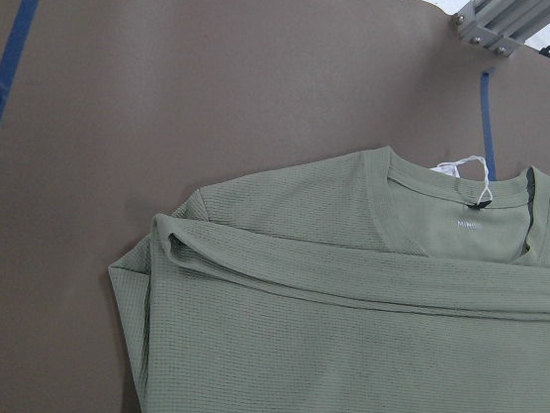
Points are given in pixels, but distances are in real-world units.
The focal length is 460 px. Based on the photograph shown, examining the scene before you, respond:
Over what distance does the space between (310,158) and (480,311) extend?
18.2 cm

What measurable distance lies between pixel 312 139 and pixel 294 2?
0.129 meters

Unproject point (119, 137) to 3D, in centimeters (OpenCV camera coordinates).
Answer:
(-10.2, -4.6, 30.1)

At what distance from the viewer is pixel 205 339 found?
281 millimetres

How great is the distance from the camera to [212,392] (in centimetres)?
27.0

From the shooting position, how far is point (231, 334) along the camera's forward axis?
0.289 m

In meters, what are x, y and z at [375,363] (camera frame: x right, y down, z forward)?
(0.069, 0.109, 0.319)

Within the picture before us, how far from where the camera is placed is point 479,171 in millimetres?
421

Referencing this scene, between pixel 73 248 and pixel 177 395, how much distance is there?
0.104 meters

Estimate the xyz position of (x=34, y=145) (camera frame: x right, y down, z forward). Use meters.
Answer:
(-0.147, -0.038, 0.279)

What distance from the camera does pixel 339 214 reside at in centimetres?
34.7

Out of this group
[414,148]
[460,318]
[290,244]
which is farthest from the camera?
[414,148]

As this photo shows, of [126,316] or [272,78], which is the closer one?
[126,316]

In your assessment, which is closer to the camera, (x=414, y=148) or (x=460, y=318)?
(x=460, y=318)

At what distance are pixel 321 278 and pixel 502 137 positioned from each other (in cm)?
25.2

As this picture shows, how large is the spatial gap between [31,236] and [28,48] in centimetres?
12.6

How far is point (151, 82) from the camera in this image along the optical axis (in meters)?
0.322

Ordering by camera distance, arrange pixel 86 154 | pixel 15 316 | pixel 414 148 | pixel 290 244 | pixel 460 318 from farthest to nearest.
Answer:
pixel 414 148
pixel 460 318
pixel 290 244
pixel 86 154
pixel 15 316

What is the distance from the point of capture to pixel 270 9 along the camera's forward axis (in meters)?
0.383

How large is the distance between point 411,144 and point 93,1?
0.273m

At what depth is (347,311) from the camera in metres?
0.324

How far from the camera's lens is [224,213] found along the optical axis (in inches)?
12.31
